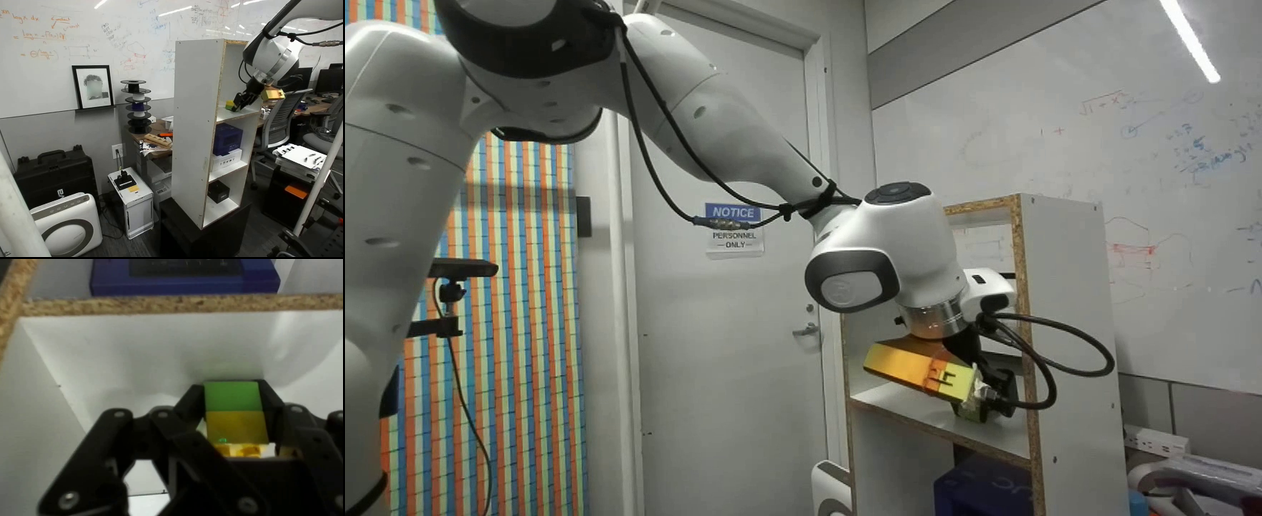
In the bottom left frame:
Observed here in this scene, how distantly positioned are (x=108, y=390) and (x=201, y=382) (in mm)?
56

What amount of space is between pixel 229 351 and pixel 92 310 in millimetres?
72

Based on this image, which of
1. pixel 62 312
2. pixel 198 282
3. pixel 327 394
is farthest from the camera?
pixel 198 282

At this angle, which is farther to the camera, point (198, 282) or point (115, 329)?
point (198, 282)

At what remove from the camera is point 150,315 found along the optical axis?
4.77 inches

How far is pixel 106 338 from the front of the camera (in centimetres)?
13.1

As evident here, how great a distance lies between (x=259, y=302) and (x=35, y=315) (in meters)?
0.104

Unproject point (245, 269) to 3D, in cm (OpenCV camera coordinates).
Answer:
(7.7, -12.3, 27.2)

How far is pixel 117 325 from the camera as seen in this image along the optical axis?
12.5cm

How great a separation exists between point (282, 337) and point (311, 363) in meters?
0.030

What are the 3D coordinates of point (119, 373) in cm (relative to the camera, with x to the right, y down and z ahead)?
(-2.9, -0.8, 14.9)

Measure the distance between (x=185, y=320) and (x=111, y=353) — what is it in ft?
0.140

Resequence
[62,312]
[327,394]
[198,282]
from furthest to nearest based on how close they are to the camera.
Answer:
[198,282] > [327,394] > [62,312]

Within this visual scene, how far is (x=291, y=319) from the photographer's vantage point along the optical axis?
12.5 cm

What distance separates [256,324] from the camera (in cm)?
12.7

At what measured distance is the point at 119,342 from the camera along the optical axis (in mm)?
133

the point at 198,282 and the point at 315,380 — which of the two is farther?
the point at 198,282

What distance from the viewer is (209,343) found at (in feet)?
0.442

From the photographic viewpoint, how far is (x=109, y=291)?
0.261 m

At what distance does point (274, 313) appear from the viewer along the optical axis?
123 mm

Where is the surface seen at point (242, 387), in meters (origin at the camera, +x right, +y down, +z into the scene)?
(0.040, 0.000, 0.147)

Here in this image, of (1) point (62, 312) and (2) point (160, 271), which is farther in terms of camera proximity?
(2) point (160, 271)
